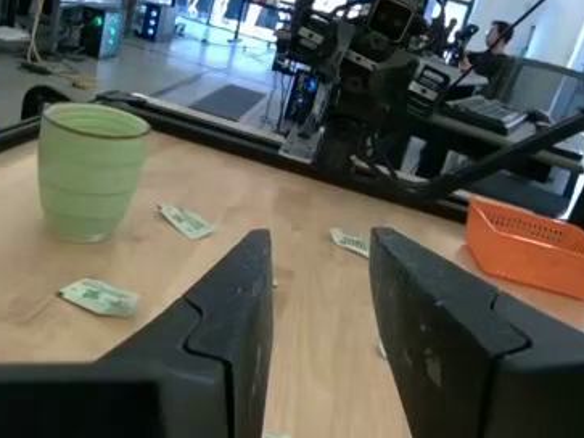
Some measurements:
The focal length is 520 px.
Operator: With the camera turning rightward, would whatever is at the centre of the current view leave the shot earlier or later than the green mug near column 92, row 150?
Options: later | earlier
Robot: later
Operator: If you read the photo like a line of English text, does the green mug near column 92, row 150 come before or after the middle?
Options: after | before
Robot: before
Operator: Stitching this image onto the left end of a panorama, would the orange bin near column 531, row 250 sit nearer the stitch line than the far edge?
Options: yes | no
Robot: yes
